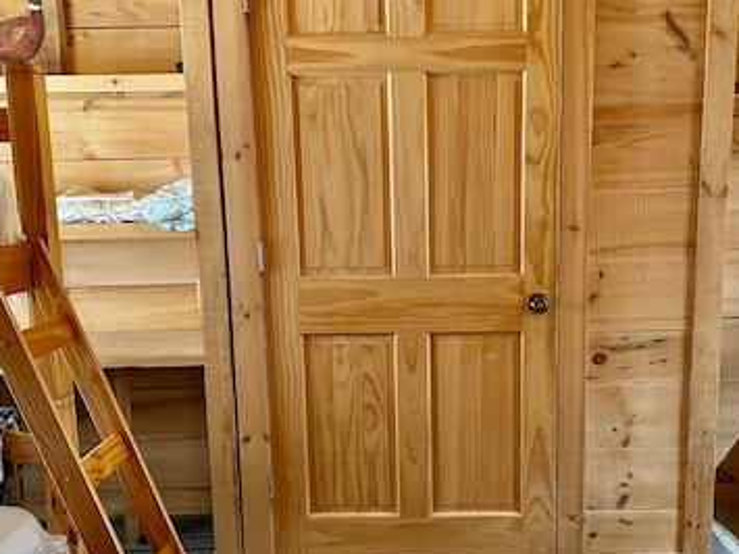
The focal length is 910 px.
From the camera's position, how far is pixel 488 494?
2.76 m

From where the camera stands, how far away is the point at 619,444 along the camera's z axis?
9.03ft

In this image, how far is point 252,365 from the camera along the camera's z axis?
2.74 m

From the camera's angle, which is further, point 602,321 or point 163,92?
point 163,92

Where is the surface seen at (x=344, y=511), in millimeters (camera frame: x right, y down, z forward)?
(-78, 729, 2801)

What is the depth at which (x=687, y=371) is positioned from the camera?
271 cm

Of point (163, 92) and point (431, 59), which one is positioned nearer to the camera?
point (431, 59)

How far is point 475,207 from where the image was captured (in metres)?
2.67

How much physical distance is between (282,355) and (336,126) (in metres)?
0.69

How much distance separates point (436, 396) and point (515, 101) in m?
0.89

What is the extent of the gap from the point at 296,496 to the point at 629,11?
1.73 metres

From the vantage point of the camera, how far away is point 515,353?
2.71 metres

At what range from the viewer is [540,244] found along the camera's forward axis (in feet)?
8.72

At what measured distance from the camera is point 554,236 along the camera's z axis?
2.65m

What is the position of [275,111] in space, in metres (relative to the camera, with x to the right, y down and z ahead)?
(-0.26, -0.46, 2.67)

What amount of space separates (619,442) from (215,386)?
1.25 meters

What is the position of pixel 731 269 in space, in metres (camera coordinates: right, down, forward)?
(1.33, -0.03, 3.28)

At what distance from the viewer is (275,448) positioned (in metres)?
2.78

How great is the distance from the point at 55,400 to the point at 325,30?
125cm

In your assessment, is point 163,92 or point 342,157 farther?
point 163,92

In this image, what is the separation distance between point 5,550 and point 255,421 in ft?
3.18
